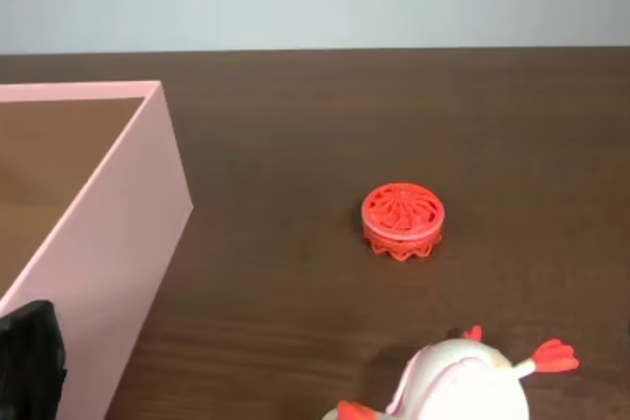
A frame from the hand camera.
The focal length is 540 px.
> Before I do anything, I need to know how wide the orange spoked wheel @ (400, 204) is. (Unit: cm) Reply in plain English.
The physical width of the orange spoked wheel @ (400, 204) comes out to 4.8 cm.
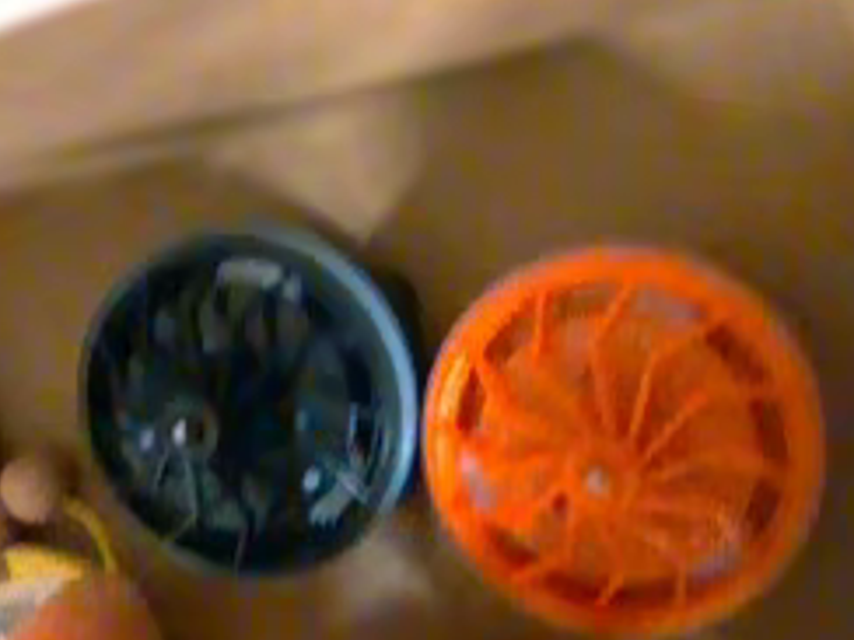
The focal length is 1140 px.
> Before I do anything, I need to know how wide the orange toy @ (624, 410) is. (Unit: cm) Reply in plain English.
The physical width of the orange toy @ (624, 410) comes out to 5.0 cm.
